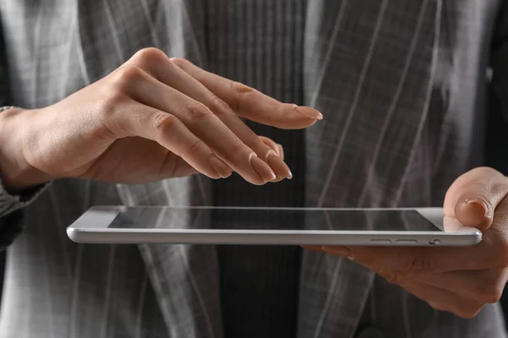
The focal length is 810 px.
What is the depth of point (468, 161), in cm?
51.2
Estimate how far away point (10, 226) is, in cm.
45.6
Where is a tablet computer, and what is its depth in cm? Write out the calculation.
Pixel: (270, 226)
Edges: (70, 226), (480, 233)
Span in pixels = √((480 − 70)² + (233 − 226)²) = 410 px
True span ≈ 19.7 cm
Distance from the camera = focal length × true span / span in pixels = 810 × 19.7 / 410 = 38.9 cm
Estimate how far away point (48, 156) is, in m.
0.41
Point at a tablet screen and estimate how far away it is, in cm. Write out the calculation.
Pixel: (271, 220)
Edges: (113, 220), (438, 230)
Span in pixels = √((438 − 113)² + (230 − 220)²) = 325 px
True span ≈ 16.5 cm
Distance from the camera = focal length × true span / span in pixels = 810 × 16.5 / 325 = 41.1 cm
